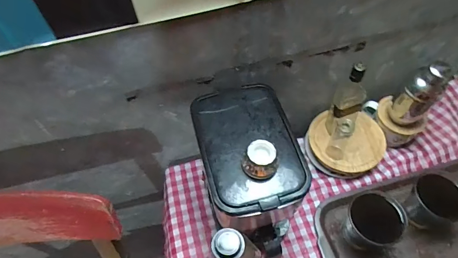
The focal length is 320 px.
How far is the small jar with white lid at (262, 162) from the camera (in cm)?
41.1
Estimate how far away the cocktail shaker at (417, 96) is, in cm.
60.1
